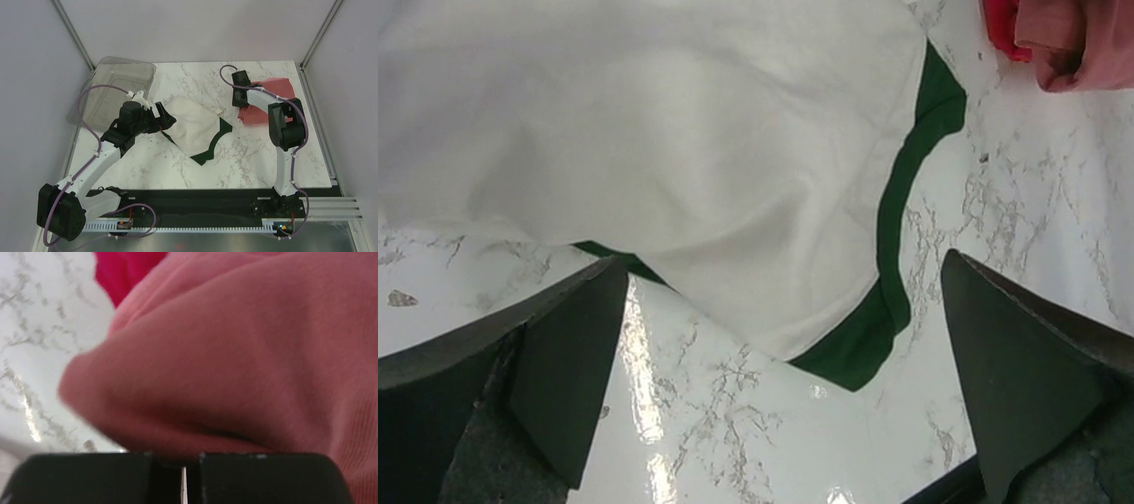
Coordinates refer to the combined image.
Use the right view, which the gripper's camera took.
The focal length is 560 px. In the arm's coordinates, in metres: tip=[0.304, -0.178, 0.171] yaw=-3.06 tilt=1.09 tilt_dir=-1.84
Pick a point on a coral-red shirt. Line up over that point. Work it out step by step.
Coral-red shirt: pixel (1132, 27)
Going straight down, the gripper lands at: (649, 265)
Offset right in the image ≈ 0.342 m
Offset up in the image ≈ 0.166 m
Image right, in the arm's axes = (cos(yaw), sin(yaw)) = (cos(-3.06), sin(-3.06)) = (-0.997, -0.082)
Image up, in the arm's axes = (-sin(yaw), cos(yaw)) = (0.082, -0.997)
Move = offset right · image right + offset up · image up = 0.342 · (-0.997, -0.082) + 0.166 · (0.082, -0.997) = (-0.327, -0.194) m
Goal = tip + move = (0.304, -0.178) + (-0.327, -0.194) = (-0.023, -0.372) m
Length of the move = √((-0.327)² + (-0.194)²) = 0.380 m
Lined up before moving (within 0.02 m)? 0.380 ≥ 0.02, so no
